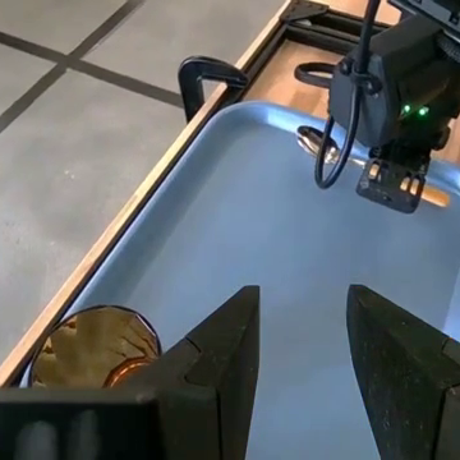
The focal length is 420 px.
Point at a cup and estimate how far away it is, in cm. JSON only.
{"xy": [90, 358], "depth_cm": 28.5}
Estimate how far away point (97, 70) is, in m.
1.89
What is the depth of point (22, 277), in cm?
136.6
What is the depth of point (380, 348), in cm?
8.2
